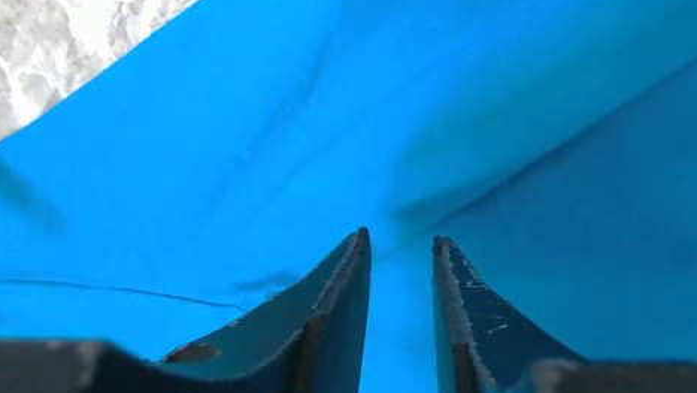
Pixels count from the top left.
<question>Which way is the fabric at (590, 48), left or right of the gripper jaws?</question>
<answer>right</answer>
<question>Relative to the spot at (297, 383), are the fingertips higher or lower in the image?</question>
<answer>higher</answer>
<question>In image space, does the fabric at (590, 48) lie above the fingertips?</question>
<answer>yes</answer>
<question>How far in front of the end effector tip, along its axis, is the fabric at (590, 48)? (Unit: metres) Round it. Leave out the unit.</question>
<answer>0.04</answer>
